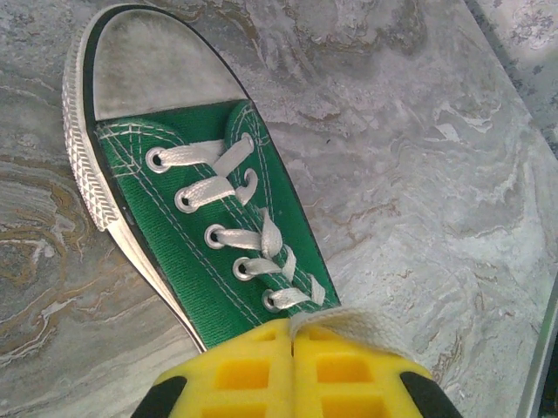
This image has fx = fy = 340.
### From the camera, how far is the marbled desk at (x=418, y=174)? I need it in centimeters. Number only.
28.4

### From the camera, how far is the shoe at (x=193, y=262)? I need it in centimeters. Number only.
12.5

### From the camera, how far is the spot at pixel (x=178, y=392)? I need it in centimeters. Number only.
5.9

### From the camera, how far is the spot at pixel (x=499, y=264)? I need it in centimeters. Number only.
31.2

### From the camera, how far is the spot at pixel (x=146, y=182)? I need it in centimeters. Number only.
12.4

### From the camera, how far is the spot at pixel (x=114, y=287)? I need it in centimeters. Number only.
14.2

